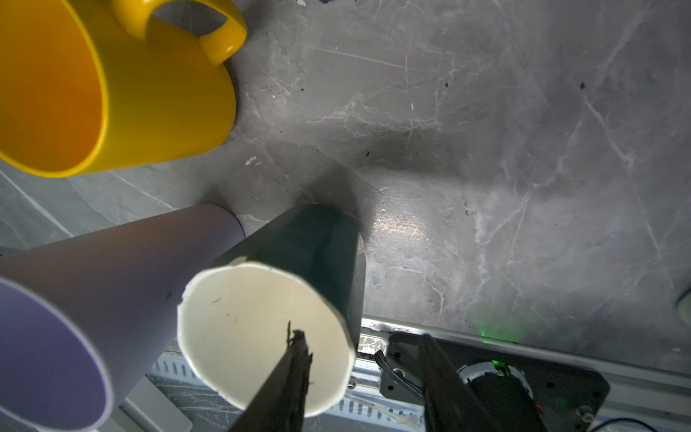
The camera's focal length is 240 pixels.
- Which has the larger distance to the camera, the spot at pixel column 620, row 64 or the spot at pixel column 194, row 334?
= spot at pixel column 620, row 64
- How far from the spot at pixel column 620, row 64 is the spot at pixel column 284, row 99, in cm?
= 22.7
- The spot at pixel column 220, row 399 is how far from the camera, in cm?
= 28.5
- I want to know how far the spot at pixel column 284, row 99 is from the camera. In cm, please.
= 18.3
- What depth does the camera see the spot at pixel column 542, row 186 at, in cm?
= 18.2
- How far does the camera sit from the spot at pixel column 556, row 214, in cm?
= 18.7
